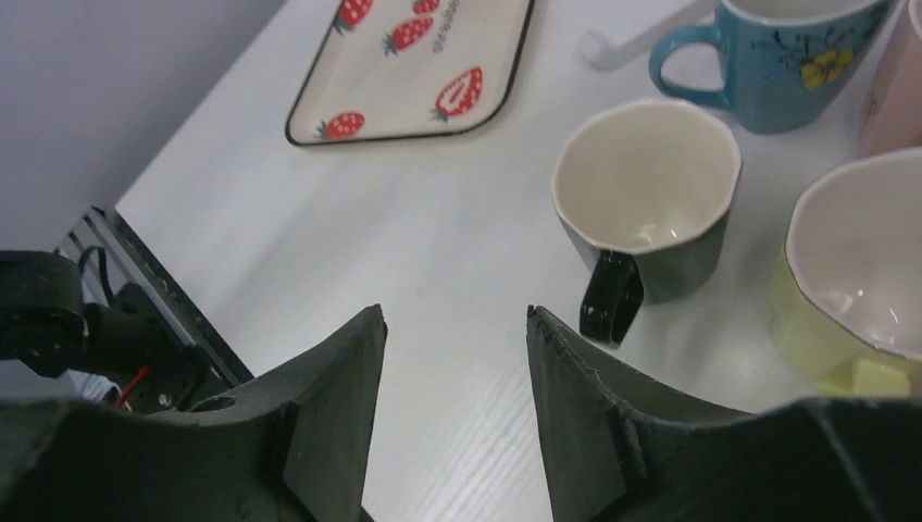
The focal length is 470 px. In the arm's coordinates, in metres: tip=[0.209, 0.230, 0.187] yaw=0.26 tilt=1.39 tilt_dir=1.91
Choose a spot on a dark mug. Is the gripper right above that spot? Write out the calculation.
Dark mug: pixel (651, 160)
Where the gripper would land: (568, 412)
Offset right in the image: about 0.075 m
Offset up in the image: about 0.115 m
Image right, in the arm's axes = (cos(yaw), sin(yaw)) = (cos(0.26), sin(0.26)) = (0.966, 0.257)
Image up, in the arm's axes = (-sin(yaw), cos(yaw)) = (-0.257, 0.966)
Move = offset right * image right + offset up * image up = 0.075 * (0.966, 0.257) + 0.115 * (-0.257, 0.966) = (0.043, 0.130) m
Target = tip + move = (0.209, 0.230) + (0.043, 0.130) = (0.252, 0.360) m
Distance to move = sqrt(0.043^2 + 0.130^2) = 0.137 m
Lined up (within 0.02 m)? 0.137 >= 0.02, so no
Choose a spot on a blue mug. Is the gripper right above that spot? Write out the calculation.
Blue mug: pixel (792, 44)
Where the gripper would land: (568, 412)
Offset right in the image: about 0.151 m
Offset up in the image: about 0.153 m
Image right, in the arm's axes = (cos(yaw), sin(yaw)) = (cos(0.26), sin(0.26)) = (0.966, 0.257)
Image up, in the arm's axes = (-sin(yaw), cos(yaw)) = (-0.257, 0.966)
Move = offset right * image right + offset up * image up = 0.151 * (0.966, 0.257) + 0.153 * (-0.257, 0.966) = (0.107, 0.187) m
Target = tip + move = (0.209, 0.230) + (0.107, 0.187) = (0.316, 0.417) m
Distance to move = sqrt(0.107^2 + 0.187^2) = 0.215 m
Lined up (within 0.02 m)? 0.215 >= 0.02, so no
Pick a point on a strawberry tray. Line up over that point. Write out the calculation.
Strawberry tray: pixel (411, 75)
Where the gripper would land: (568, 412)
Offset right in the image: about -0.120 m
Offset up in the image: about 0.345 m
Image right, in the arm's axes = (cos(yaw), sin(yaw)) = (cos(0.26), sin(0.26)) = (0.966, 0.257)
Image up, in the arm's axes = (-sin(yaw), cos(yaw)) = (-0.257, 0.966)
Move = offset right * image right + offset up * image up = -0.120 * (0.966, 0.257) + 0.345 * (-0.257, 0.966) = (-0.205, 0.302) m
Target = tip + move = (0.209, 0.230) + (-0.205, 0.302) = (0.004, 0.532) m
Distance to move = sqrt((-0.205)^2 + 0.302^2) = 0.365 m
Lined up before moving (within 0.02 m)? 0.365 >= 0.02, so no
